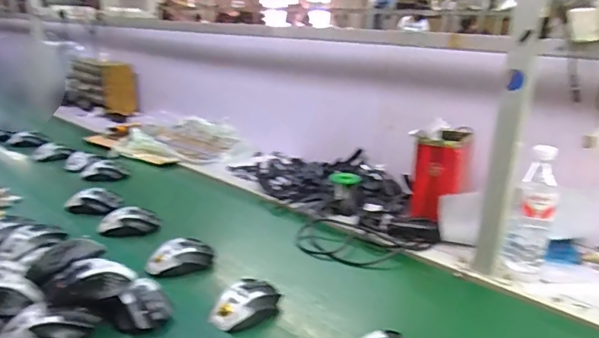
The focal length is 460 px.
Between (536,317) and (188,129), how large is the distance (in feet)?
3.813

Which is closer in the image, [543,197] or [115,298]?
[115,298]

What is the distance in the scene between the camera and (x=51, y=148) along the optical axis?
1.326 meters

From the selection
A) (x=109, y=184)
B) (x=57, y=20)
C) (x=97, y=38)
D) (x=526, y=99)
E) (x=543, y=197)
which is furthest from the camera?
(x=57, y=20)

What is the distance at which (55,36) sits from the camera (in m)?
1.805

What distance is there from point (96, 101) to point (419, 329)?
1.530 m

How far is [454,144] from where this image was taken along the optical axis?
909mm

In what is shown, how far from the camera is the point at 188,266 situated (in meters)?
0.793

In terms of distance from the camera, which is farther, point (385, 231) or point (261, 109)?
point (261, 109)

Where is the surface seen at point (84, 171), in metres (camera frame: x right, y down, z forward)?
(-0.557, 0.007, 1.198)

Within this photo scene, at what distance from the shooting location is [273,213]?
1.064 m

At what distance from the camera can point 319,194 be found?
108.4cm

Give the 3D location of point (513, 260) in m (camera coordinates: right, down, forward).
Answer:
(0.382, 0.164, 0.826)

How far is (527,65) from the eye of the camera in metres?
0.687

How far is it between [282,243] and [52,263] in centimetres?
41.5

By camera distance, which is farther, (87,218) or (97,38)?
(97,38)

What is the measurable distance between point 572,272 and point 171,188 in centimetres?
88.9

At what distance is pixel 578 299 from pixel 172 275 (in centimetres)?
66.4

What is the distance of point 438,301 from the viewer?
2.921 ft

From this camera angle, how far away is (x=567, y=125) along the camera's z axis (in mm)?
870

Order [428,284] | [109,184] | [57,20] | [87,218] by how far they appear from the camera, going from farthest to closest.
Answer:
[57,20] > [109,184] > [87,218] > [428,284]

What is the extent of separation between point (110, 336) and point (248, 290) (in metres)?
0.193

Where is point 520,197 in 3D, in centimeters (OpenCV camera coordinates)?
(38.1, 4.9, 79.7)
